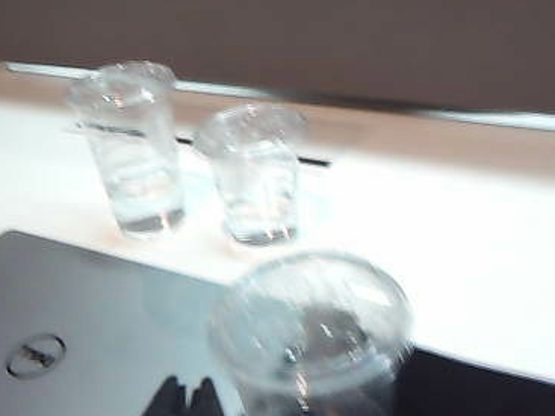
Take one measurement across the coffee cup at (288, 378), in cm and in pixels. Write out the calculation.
Real size ≈ 7.4 cm
Edge pixels: (227, 378), (393, 378)
Size in the image = 393 − 227 = 166 px
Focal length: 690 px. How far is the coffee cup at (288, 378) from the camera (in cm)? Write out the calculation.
Distance = focal length × real size ÷ size in the image = 690 × 7.4 ÷ 166 = 30.8 cm
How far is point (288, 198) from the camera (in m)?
0.57
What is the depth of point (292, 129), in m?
0.55
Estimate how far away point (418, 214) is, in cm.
60.4
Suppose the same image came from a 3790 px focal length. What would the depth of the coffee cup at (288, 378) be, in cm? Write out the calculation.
Distance = focal length × real size ÷ size in the image = 3790 × 7.4 ÷ 166 = 169.0 cm
